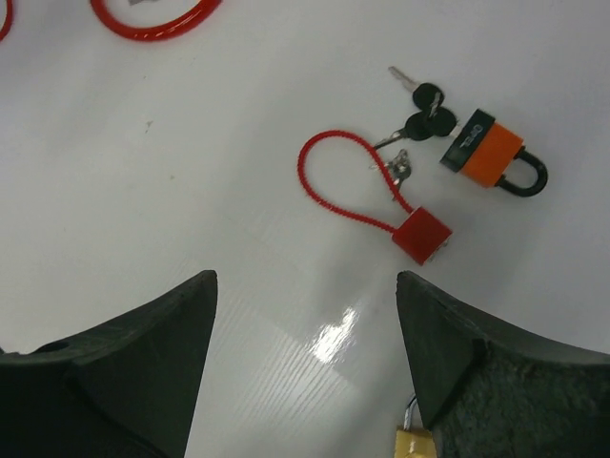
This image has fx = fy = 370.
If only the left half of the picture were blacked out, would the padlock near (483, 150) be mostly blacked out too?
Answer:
No.
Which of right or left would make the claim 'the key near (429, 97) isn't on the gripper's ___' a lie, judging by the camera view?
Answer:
Right.
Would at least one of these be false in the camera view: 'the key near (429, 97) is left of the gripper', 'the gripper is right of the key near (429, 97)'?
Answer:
Yes.
